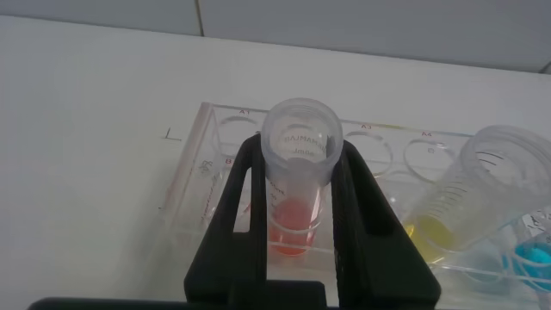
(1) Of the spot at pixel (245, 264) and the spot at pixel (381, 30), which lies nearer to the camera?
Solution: Looks like the spot at pixel (245, 264).
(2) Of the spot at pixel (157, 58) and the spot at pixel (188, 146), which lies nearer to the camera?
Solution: Looks like the spot at pixel (188, 146).
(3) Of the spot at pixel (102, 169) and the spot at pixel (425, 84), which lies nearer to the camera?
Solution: Looks like the spot at pixel (102, 169).
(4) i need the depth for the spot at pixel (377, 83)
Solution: Roughly 30.2 cm.
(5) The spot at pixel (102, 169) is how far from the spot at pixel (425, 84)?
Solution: Roughly 32.8 cm.
